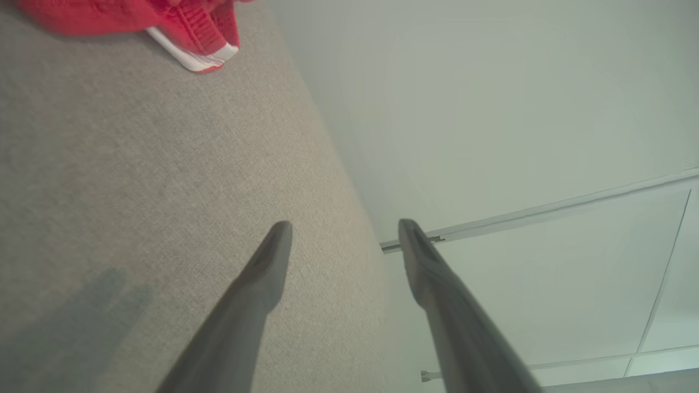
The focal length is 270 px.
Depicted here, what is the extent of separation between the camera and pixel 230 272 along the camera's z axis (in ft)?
0.57

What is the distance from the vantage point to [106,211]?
120 millimetres

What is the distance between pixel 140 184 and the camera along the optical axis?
0.14 metres

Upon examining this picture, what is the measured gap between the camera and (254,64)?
262mm

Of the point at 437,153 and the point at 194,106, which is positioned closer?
the point at 194,106

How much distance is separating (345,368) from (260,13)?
1.340 ft

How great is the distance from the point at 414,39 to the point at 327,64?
21.6 centimetres

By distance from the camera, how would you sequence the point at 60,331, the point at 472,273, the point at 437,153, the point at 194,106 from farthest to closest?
the point at 472,273, the point at 437,153, the point at 194,106, the point at 60,331

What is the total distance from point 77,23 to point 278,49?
242 millimetres

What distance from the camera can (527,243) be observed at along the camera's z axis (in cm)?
85.9

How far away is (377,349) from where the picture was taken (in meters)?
0.36

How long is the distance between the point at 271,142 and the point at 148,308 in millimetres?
162

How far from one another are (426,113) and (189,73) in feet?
2.05

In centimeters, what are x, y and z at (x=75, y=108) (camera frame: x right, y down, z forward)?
(-12.4, -3.7, 11.6)

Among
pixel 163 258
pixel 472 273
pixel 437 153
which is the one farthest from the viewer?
pixel 472 273

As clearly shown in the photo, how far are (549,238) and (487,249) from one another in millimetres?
186

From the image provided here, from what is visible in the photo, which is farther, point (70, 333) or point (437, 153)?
point (437, 153)

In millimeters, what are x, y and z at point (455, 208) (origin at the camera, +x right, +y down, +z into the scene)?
(350, 62, 857)

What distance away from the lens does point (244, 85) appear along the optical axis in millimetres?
236

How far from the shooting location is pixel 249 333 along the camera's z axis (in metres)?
0.07

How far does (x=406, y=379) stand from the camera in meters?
0.46

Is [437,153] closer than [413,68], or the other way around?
[413,68]

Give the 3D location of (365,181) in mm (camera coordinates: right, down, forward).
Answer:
(60, -23, 848)
